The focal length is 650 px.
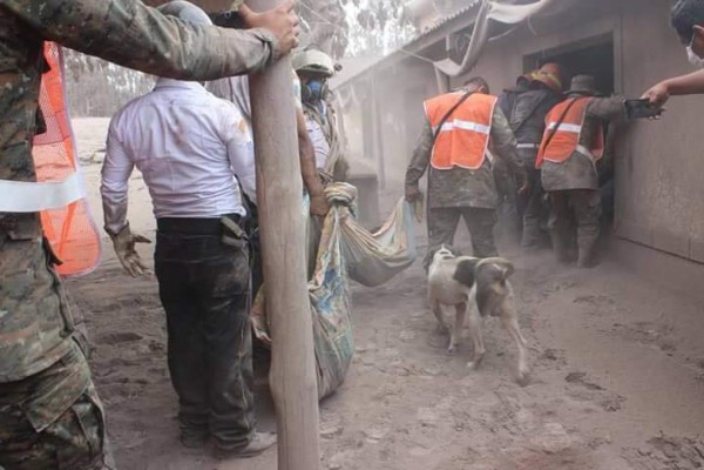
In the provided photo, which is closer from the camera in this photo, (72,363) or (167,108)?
(72,363)

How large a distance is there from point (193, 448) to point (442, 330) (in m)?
2.25

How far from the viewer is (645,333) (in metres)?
4.64

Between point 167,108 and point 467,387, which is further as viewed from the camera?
point 467,387

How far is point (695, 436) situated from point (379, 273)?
8.24 ft

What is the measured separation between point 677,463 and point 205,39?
2691mm

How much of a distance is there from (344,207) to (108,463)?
2671 mm

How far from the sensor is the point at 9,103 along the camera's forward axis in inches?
60.7

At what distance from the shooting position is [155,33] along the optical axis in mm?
1588

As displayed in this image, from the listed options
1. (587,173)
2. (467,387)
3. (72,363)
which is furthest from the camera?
(587,173)

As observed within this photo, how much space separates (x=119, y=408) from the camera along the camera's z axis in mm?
3754

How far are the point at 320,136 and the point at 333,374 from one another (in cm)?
178

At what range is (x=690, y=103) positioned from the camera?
16.3 feet

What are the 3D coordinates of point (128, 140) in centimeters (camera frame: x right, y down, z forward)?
(-99, -42, 289)

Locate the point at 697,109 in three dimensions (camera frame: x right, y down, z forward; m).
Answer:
(2.58, -0.93, 4.87)

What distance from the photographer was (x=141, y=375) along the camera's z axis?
424cm

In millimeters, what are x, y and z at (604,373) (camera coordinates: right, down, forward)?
(1542, 841, 3982)

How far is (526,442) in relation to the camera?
10.4 feet

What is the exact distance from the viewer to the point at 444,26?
340 inches

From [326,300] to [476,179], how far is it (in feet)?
7.89

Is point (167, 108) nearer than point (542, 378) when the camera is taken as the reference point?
Yes

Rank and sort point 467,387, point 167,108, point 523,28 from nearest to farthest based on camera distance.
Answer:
point 167,108
point 467,387
point 523,28

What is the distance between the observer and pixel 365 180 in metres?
9.02
